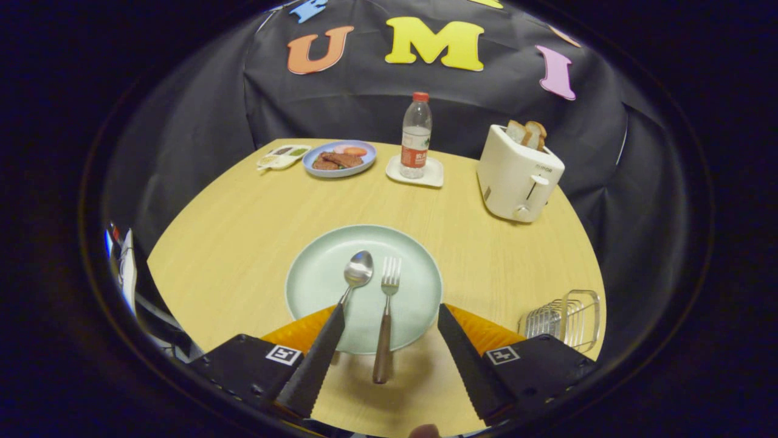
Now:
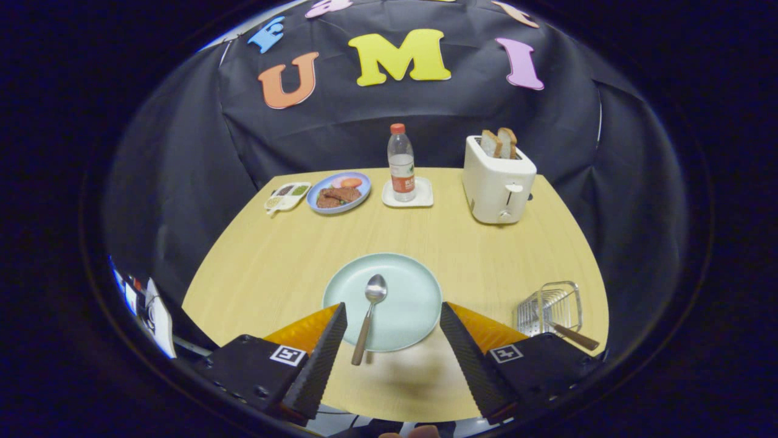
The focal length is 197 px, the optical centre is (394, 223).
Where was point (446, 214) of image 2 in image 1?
[455, 199]
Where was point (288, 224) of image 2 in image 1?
[277, 183]
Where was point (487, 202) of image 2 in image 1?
[508, 189]
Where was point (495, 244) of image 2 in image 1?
[506, 239]
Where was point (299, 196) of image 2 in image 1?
[296, 156]
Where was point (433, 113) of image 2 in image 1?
[458, 100]
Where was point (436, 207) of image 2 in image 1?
[445, 190]
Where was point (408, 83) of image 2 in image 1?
[437, 68]
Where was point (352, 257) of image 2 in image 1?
[338, 226]
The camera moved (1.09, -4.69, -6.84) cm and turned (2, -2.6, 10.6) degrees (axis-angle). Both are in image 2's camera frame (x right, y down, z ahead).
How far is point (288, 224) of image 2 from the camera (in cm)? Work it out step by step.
In image 1: (277, 183)
Lens distortion: too large to triangulate
Estimated depth ≈ 50.3 cm
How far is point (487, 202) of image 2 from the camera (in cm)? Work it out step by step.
In image 1: (508, 189)
Lens distortion: too large to triangulate
Estimated depth ≈ 38.8 cm
